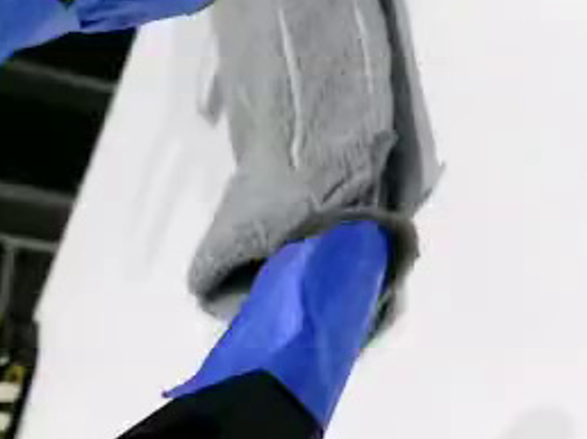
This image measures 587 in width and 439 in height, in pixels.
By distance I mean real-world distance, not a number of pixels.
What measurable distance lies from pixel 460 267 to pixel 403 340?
0.027 metres

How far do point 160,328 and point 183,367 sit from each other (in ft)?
0.164

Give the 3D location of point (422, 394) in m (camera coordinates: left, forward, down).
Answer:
(-0.027, 0.222, 0.037)

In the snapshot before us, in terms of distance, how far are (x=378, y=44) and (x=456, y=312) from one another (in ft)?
0.288

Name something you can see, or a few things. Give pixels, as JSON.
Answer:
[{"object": "towel", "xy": [303, 39]}]

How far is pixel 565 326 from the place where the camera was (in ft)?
0.580

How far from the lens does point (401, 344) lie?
0.776 ft

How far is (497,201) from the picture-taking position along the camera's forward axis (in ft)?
0.682

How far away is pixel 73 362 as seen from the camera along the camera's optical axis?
2.152 feet

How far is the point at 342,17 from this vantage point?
11.52 inches

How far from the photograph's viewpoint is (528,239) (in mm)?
194

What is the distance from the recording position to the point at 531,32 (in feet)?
0.683

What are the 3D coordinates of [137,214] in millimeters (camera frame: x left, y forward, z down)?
(84, 585, -3)

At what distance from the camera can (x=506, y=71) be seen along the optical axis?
0.216 metres
